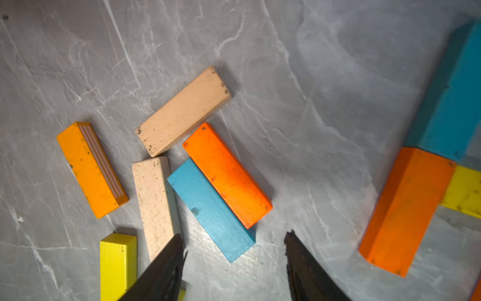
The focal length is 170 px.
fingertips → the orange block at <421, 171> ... 14.6 cm
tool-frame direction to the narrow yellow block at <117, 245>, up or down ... down
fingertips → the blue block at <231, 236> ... 5.7 cm
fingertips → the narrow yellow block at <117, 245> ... 13.8 cm
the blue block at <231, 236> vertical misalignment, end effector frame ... 4.4 cm down
